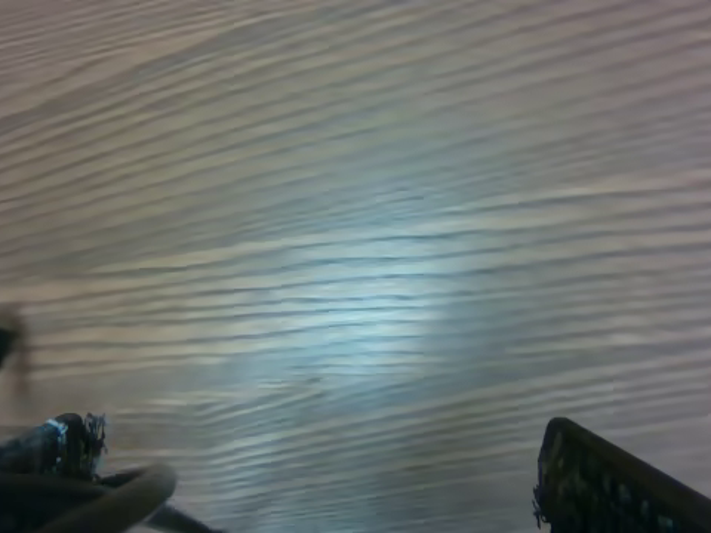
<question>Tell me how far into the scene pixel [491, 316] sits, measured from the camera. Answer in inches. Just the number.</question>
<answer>8.4</answer>
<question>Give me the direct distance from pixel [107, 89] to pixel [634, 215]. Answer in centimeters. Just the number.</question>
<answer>27.0</answer>
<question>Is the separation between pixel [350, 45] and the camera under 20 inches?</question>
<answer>Yep</answer>
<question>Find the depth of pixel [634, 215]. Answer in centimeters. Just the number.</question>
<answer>21.5</answer>
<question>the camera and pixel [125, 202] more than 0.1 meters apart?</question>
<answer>Yep</answer>
